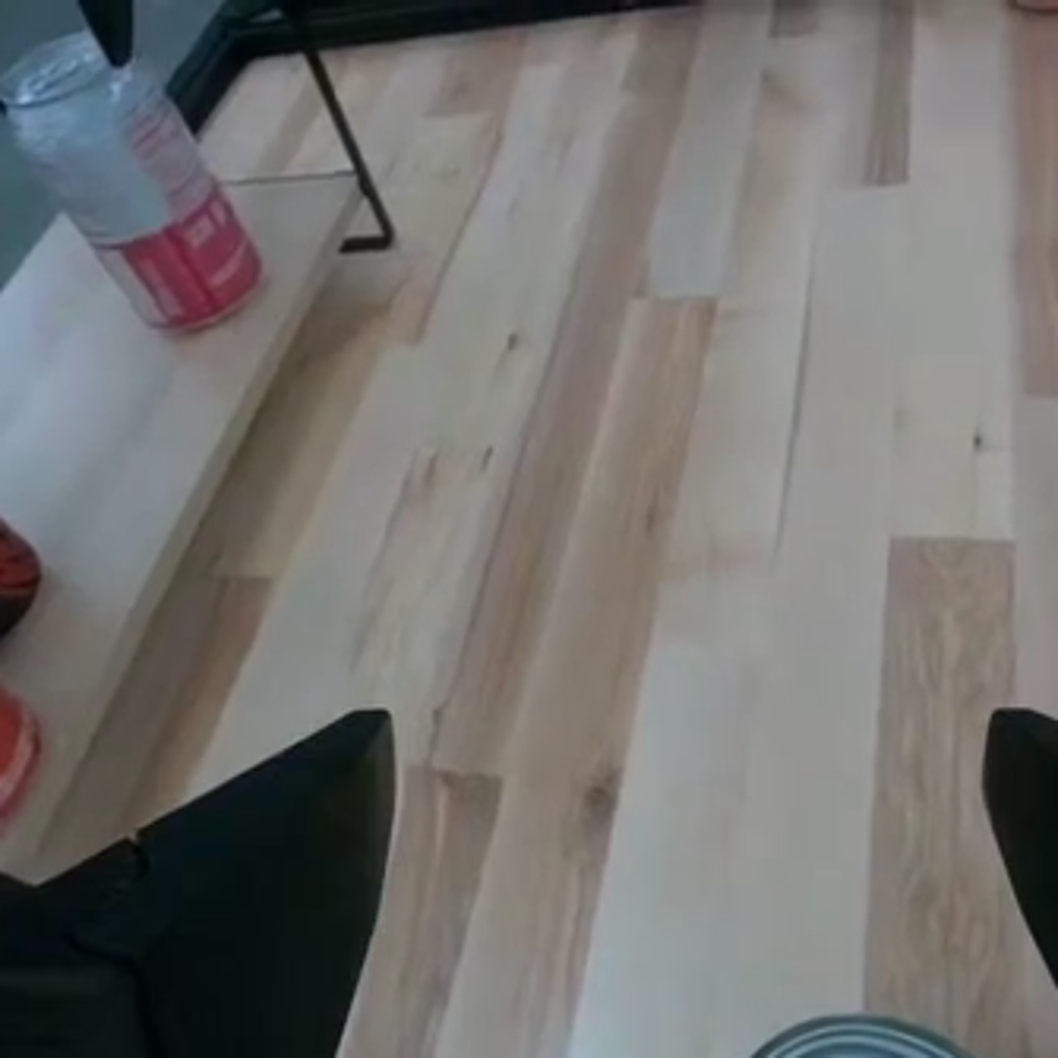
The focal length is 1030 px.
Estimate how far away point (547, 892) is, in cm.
34.0
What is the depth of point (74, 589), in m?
0.404
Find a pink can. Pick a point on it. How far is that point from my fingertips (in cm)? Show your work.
Where the fingertips would meet: at (691, 759), depth ≈ 11.0 cm
Pink can: at (99, 127), depth ≈ 41.7 cm
Forward = object depth - fingertip depth = 41.7 - 11.0 = 30.7 cm
Right of the fingertips ≈ -21.4 cm
Down from the fingertips ≈ -20.5 cm
Total distance = √(forward² + right² + down²) = √(30.7² + (-21.4)² + (-20.5)²) = 42.7 cm
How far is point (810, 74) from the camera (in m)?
0.582
